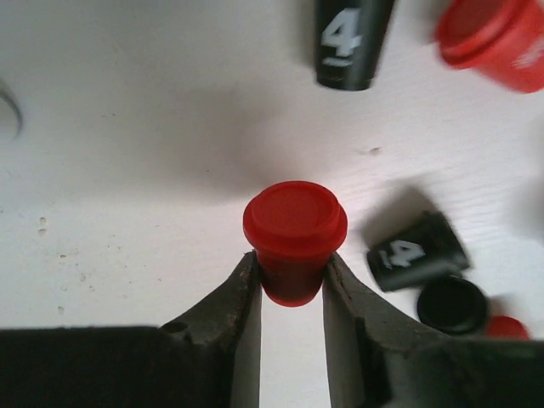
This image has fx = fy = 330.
Question: What's the depth of point <121, 320> in this frame?
Answer: 203 mm.

Question: I want to know how far point <356, 63> is from the camera.
Answer: 119 mm.

Question: need distance point <356, 63> to point <121, 320>
Answer: 193 mm.

Question: Estimate the real-world distance between point <285, 70> and point <189, 182>.
Answer: 69 mm.

Question: Point <191, 61>: more than 65 mm from the lens or not? Write 1 for yes and 0 for no.
Answer: 1

Question: Estimate how far from the lens point <163, 392> is.
Answer: 40 mm.

